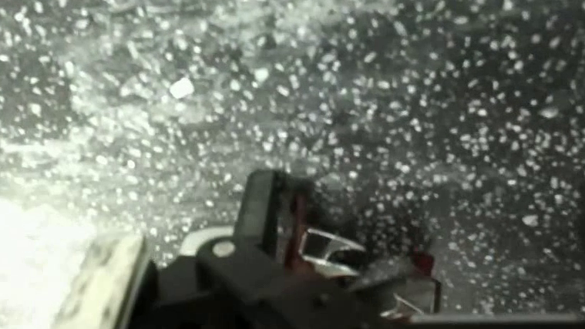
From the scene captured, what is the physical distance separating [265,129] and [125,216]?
0.180 feet

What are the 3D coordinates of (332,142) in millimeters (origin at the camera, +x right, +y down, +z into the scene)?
(11, -6, 149)

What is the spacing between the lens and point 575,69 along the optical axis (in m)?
0.129

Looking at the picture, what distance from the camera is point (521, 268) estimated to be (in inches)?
6.56

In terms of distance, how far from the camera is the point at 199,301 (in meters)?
0.114

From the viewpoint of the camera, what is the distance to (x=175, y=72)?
14.3 cm

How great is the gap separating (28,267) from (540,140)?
0.162m

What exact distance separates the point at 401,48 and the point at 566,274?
9.0 cm

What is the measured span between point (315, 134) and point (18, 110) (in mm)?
79

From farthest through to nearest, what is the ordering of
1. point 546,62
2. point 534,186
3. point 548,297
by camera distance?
point 548,297, point 534,186, point 546,62

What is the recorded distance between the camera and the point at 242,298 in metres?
0.100

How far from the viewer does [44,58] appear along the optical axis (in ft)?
0.476

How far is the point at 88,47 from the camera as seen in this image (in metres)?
0.142

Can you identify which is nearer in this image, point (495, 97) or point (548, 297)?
point (495, 97)

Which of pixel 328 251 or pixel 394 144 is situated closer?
pixel 394 144

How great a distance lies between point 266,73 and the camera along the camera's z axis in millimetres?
140

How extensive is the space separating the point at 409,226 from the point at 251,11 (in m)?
0.076

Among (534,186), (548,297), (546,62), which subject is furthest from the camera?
(548,297)

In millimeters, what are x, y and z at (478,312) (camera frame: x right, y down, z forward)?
(59, 47, 179)

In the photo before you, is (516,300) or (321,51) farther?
(516,300)

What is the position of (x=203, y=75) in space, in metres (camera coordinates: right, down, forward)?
(-0.022, -0.022, 0.142)

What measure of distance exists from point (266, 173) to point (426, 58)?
52 millimetres

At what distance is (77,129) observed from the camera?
15.6 cm
